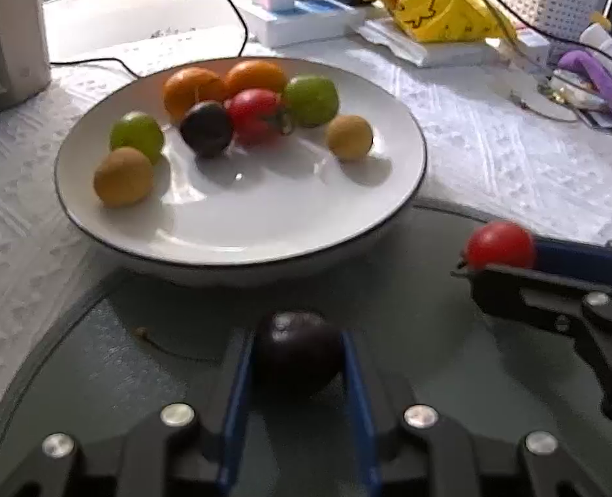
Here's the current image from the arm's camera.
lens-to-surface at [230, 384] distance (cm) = 9.1
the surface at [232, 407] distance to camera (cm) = 8.3
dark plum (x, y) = [298, 352]
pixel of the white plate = [284, 238]
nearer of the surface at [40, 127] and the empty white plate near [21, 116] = no empty white plate visible
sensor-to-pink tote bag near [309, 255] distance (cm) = no pink tote bag in this image
